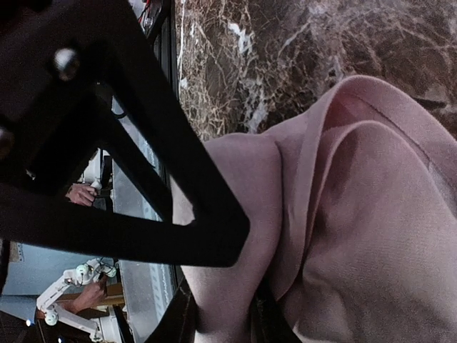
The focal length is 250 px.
[INFO] gripper-frame offset to the pink cloth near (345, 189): 0.034m to the right, 0.056m up, 0.008m back.
